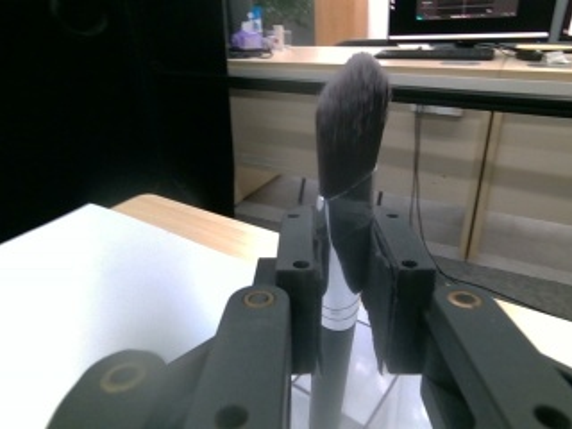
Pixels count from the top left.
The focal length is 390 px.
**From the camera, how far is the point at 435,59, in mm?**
approx. 1336mm

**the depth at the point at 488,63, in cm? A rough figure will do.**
approx. 120cm

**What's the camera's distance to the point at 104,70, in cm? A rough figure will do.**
approx. 117cm

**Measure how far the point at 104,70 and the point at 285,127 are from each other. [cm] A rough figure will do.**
approx. 73cm

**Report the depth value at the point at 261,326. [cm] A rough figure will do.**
approx. 6cm

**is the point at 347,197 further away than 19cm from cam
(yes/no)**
no

